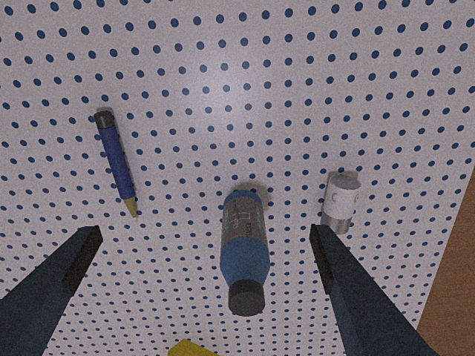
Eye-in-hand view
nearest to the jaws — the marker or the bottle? Closest is the bottle.
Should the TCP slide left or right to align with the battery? right
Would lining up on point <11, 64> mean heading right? Nope.
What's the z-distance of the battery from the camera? Depth: 32.1 cm.
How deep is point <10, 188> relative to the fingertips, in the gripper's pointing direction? Roughly 21.7 cm ahead of the tips.
